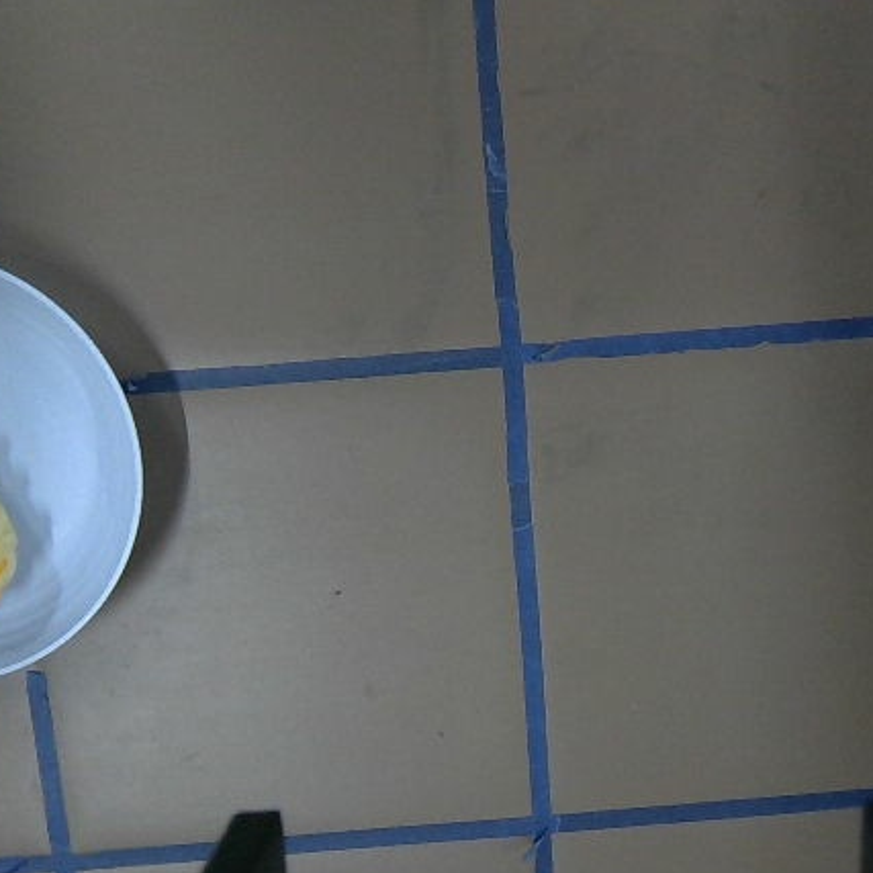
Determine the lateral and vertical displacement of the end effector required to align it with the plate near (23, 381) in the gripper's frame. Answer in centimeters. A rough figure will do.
24 centimeters left, then 8 centimeters up
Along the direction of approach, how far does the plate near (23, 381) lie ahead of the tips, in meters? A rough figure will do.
approximately 0.29 meters
